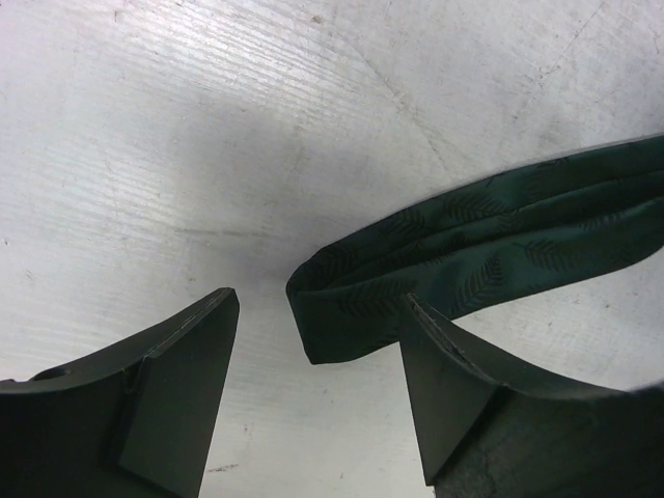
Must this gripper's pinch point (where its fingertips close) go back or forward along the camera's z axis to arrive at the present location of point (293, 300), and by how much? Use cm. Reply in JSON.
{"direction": "forward", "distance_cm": 5.1}

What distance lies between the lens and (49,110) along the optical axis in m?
0.155

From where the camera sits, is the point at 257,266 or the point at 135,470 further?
the point at 257,266

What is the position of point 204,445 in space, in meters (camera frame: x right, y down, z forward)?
(-0.036, 0.055, 0.116)

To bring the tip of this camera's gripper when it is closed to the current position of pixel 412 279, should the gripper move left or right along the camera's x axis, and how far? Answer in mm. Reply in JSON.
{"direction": "right", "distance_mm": 46}

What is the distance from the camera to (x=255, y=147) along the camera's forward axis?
17.6 centimetres

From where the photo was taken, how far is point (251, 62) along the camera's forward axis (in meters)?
0.164

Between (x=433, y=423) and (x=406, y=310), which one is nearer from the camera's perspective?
(x=433, y=423)

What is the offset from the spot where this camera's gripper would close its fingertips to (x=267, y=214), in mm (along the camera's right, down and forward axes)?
(-24, -35, 37)

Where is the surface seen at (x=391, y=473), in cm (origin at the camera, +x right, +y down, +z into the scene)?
(3.9, 14.0, 25.9)

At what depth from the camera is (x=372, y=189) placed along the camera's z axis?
0.193 metres

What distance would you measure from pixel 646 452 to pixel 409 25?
17.8 centimetres

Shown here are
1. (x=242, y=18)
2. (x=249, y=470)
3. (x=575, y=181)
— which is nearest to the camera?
(x=242, y=18)

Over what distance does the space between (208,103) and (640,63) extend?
209 millimetres

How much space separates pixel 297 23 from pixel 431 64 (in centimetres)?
6.1

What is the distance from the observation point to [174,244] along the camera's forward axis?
0.599ft

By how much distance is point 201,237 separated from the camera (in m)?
0.184

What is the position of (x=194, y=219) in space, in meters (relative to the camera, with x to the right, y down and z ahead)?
(-0.060, -0.015, 0.181)

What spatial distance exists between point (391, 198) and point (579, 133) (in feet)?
0.341

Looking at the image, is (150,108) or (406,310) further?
(150,108)

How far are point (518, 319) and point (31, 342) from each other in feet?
0.827

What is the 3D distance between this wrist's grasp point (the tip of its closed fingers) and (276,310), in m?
0.060

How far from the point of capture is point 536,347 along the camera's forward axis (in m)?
0.248

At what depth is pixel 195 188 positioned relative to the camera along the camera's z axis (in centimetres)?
17.6

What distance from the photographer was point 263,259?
0.194 metres

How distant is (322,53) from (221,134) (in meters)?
0.054

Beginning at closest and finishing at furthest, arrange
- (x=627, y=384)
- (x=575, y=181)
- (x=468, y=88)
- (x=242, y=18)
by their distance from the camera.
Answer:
(x=242, y=18) → (x=468, y=88) → (x=575, y=181) → (x=627, y=384)
